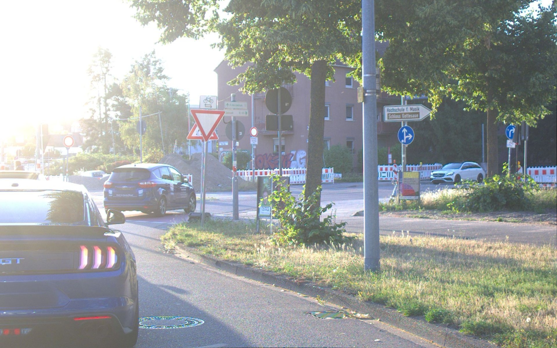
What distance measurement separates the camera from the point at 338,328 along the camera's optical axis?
9.25 metres

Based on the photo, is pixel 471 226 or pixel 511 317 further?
pixel 471 226

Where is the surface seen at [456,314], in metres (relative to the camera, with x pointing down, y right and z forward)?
(1.29, 1.62, 8.95)

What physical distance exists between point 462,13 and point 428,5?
1.90ft

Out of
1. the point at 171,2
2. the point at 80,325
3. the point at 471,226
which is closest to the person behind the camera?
the point at 80,325

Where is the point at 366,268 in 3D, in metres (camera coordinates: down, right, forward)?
(1.28, 1.18, 13.06)

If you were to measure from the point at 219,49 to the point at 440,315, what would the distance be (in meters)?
13.3

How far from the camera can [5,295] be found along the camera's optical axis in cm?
685

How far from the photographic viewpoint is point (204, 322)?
964cm

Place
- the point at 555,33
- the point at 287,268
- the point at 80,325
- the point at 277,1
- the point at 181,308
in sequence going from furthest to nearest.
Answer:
1. the point at 555,33
2. the point at 277,1
3. the point at 287,268
4. the point at 181,308
5. the point at 80,325

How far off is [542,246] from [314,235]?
390cm

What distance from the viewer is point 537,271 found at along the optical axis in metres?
12.4

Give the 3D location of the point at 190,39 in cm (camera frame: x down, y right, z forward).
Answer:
(-248, -164, 1886)

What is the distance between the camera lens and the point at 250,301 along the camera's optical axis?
1114cm

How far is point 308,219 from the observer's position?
17700 millimetres

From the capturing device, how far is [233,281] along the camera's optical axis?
13.2 meters

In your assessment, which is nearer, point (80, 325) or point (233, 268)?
point (80, 325)

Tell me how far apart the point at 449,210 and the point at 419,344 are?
67.3ft

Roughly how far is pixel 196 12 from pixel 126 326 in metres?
12.2

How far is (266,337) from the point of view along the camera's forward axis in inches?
347

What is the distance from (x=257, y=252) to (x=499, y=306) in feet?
22.3

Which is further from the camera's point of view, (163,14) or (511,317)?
(163,14)

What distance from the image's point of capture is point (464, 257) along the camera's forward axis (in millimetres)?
14665
